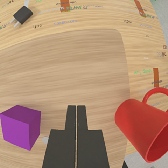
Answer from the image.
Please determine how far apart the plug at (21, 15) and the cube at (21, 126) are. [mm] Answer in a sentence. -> The segment joining the plug at (21, 15) and the cube at (21, 126) has a length of 216 mm.
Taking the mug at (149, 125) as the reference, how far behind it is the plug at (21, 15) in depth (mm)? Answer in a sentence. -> Measured from the camera, the plug at (21, 15) sits behind the mug at (149, 125) by 44 mm.
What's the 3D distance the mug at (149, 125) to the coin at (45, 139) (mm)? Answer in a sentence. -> The distance of the mug at (149, 125) from the coin at (45, 139) is about 200 mm.
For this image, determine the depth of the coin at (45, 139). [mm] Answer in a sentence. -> Measured from the camera, the coin at (45, 139) is 176 mm away.
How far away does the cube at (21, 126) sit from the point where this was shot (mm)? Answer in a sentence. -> The distance from the camera to the cube at (21, 126) is 114 mm.
